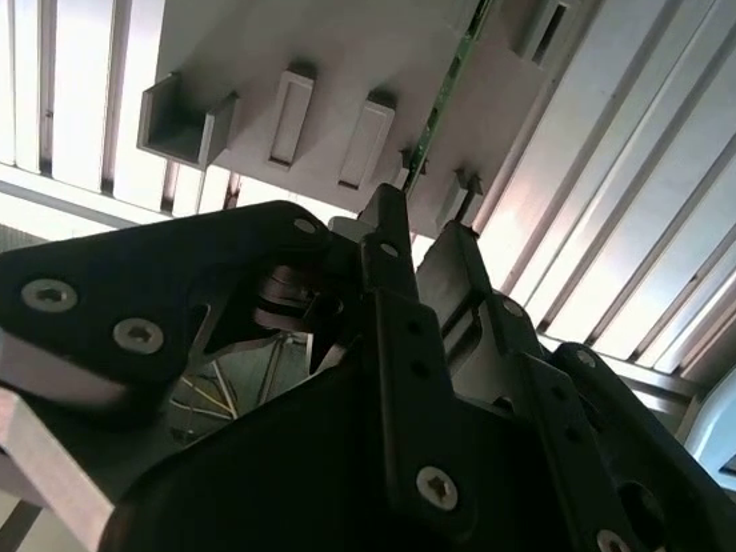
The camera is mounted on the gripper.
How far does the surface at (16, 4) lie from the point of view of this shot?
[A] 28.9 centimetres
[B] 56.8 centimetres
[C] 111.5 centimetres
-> A
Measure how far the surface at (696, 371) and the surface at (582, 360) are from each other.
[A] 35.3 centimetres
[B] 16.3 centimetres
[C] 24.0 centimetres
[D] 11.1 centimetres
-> A
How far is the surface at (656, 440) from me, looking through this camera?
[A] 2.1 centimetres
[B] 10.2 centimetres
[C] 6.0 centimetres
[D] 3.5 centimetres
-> B
